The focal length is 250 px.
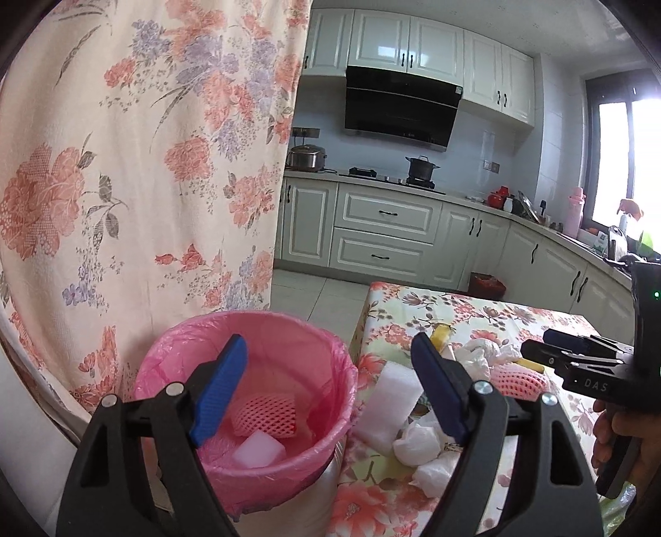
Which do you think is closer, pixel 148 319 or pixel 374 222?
pixel 148 319

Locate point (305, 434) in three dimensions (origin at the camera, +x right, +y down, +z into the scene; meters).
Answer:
(-0.037, 0.254, 0.339)

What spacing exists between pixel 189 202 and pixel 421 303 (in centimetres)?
50.8

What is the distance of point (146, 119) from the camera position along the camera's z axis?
20.9 cm

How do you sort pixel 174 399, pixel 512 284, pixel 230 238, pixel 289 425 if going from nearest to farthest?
pixel 174 399 < pixel 289 425 < pixel 230 238 < pixel 512 284

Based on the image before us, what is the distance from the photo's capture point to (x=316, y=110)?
1.968m

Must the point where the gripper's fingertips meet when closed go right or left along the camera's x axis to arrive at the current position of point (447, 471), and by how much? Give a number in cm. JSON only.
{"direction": "right", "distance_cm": 11.5}

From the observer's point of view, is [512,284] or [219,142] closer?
[219,142]

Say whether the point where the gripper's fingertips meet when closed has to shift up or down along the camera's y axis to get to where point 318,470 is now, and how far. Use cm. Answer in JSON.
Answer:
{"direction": "down", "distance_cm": 15.9}

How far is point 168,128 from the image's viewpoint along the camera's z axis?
25.0 centimetres

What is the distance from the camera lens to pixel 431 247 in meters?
1.727

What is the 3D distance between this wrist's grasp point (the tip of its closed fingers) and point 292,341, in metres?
0.226

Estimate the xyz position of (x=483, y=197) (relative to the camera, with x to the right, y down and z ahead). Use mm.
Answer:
(1424, -687, 1956)

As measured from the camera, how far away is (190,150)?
0.293 m

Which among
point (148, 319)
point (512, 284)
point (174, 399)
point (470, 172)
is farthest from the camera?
point (470, 172)

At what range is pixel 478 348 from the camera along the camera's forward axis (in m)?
0.326

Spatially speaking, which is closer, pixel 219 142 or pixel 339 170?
pixel 219 142

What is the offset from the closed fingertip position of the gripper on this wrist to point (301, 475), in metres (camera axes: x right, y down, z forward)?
(-0.023, 0.139, 0.035)

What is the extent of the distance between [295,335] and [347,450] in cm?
16.6

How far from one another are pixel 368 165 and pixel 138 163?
81.90 inches

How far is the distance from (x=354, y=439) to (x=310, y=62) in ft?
7.376

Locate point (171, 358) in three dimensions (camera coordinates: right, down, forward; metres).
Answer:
(-0.195, 0.107, 0.260)

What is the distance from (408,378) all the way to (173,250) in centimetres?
35.6

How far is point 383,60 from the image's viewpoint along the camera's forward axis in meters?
1.415

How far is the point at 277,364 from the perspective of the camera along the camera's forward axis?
367mm

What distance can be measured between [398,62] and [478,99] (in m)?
0.686

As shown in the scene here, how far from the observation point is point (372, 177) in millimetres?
1764
